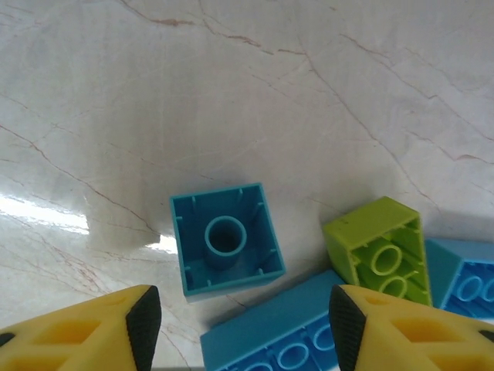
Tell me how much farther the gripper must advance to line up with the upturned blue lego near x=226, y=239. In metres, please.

0.024

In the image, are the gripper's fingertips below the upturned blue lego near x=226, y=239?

yes

